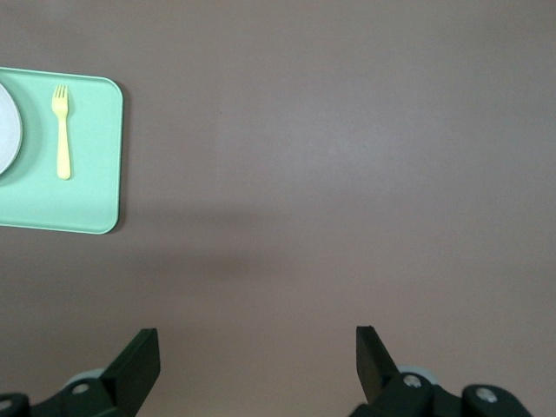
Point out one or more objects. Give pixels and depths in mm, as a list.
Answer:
- fork (62, 130): 569 mm

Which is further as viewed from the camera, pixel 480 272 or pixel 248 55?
pixel 480 272

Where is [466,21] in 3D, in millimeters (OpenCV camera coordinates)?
(311, -314, 555)

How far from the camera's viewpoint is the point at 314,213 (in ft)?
1.935

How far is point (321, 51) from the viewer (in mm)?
560

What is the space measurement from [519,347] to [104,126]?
0.844 meters

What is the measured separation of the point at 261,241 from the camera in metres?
0.595

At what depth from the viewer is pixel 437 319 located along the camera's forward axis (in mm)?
611

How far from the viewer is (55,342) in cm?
61.6

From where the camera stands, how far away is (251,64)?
56.2cm

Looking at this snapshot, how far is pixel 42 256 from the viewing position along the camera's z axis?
23.57 inches

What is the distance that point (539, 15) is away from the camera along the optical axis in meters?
0.553

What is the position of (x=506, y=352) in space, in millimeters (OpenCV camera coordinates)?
(419, 264, 618)

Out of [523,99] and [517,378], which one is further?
[517,378]

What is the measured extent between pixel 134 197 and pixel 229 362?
34.7 centimetres

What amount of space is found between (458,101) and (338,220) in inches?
11.31

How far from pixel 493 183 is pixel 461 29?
10.52 inches
